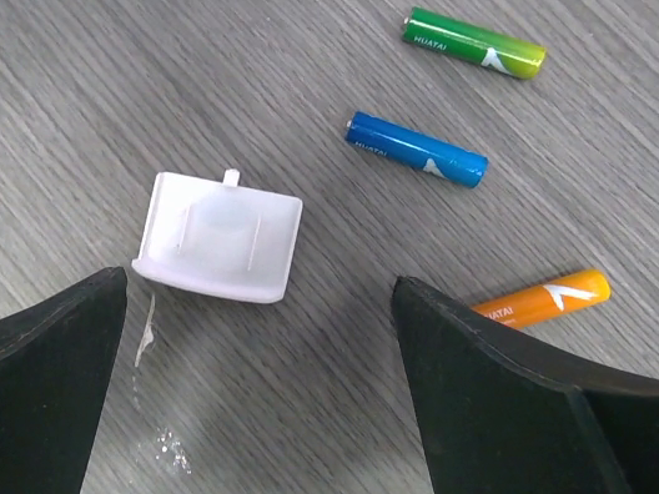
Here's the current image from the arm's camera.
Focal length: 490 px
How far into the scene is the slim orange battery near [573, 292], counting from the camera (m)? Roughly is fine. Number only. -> 0.14
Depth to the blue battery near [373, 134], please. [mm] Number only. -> 148
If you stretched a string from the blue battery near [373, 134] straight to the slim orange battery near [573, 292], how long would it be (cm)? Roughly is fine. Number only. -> 7
